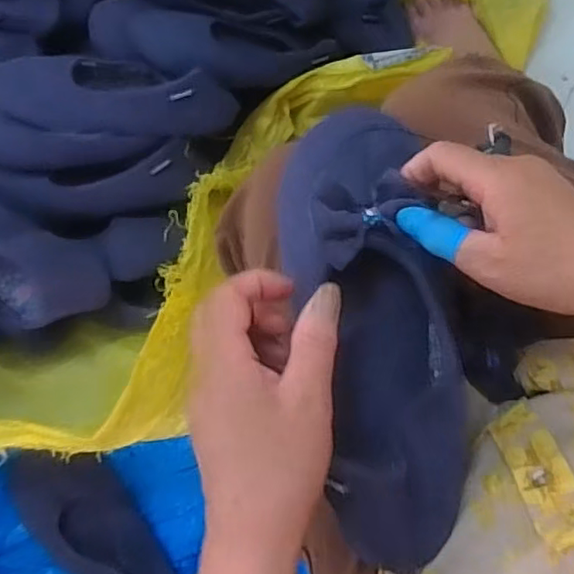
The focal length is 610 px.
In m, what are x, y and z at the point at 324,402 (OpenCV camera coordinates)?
(0.019, 0.054, 0.300)

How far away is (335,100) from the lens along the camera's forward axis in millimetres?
710

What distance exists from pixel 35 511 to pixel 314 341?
1.980 ft

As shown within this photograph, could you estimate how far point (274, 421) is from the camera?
0.290m

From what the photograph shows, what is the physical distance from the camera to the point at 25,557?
78.7cm

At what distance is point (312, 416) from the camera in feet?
0.966

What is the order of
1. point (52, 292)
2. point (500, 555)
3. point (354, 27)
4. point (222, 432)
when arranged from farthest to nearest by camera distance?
point (354, 27) → point (52, 292) → point (500, 555) → point (222, 432)

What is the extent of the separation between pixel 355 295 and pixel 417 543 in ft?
0.444

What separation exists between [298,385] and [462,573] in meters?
0.140

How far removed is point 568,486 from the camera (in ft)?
1.033

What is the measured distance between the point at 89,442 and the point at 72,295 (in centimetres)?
15.3

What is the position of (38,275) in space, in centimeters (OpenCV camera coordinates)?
(-25.2, -1.4, 64.3)

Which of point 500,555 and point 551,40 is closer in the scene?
point 500,555

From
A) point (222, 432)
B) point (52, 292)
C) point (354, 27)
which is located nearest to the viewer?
point (222, 432)

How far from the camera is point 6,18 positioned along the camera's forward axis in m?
0.701

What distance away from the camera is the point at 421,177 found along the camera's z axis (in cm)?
33.6

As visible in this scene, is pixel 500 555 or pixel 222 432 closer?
pixel 222 432

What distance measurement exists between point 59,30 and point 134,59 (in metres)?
0.130

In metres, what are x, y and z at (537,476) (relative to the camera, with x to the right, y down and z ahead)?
(0.132, 0.099, 0.325)

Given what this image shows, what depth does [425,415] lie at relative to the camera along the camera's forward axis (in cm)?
35.2

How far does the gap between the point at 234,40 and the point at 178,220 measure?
0.253 metres

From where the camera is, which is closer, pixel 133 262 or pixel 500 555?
pixel 500 555

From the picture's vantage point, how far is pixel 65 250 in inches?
25.79
